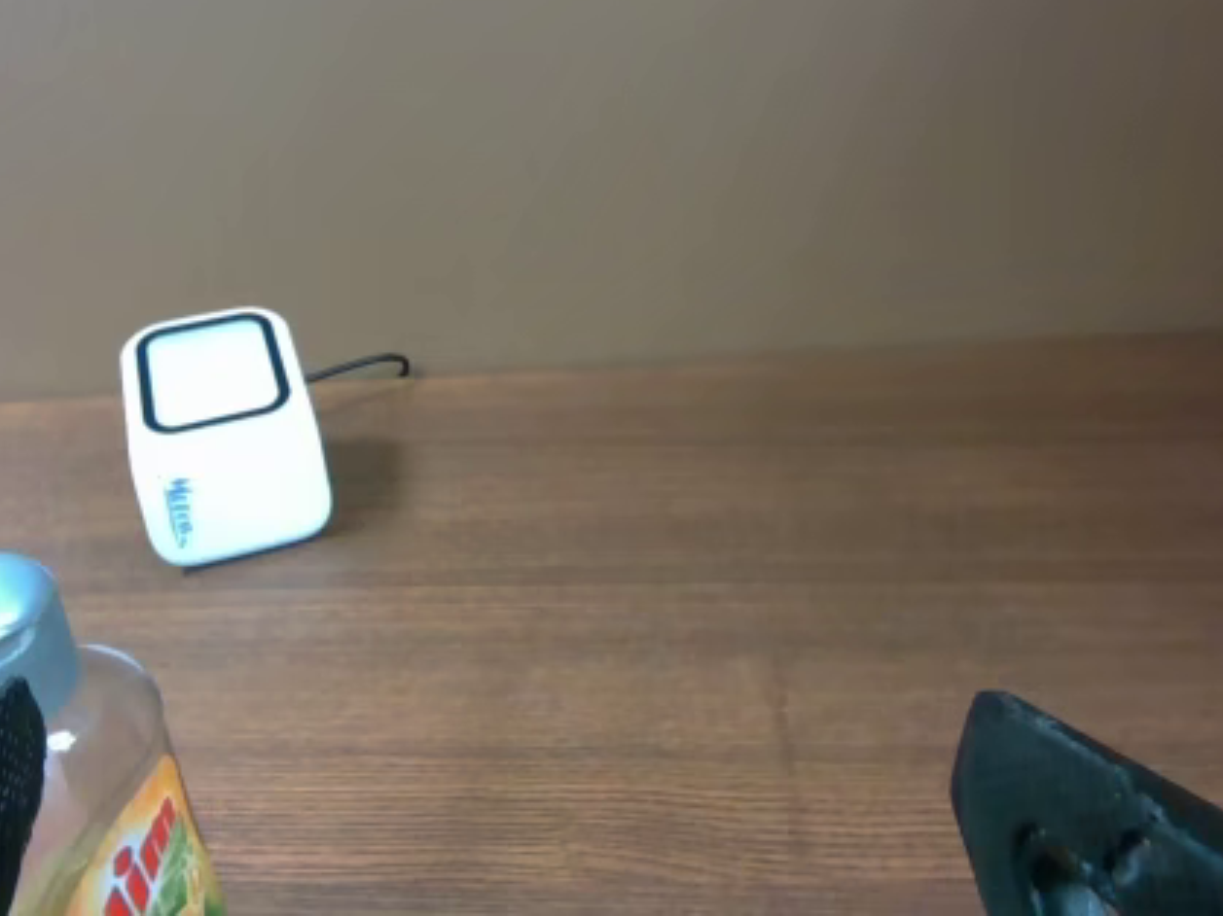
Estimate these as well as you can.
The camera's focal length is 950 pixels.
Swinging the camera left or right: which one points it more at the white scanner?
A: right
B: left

B

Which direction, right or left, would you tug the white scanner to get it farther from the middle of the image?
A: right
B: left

B

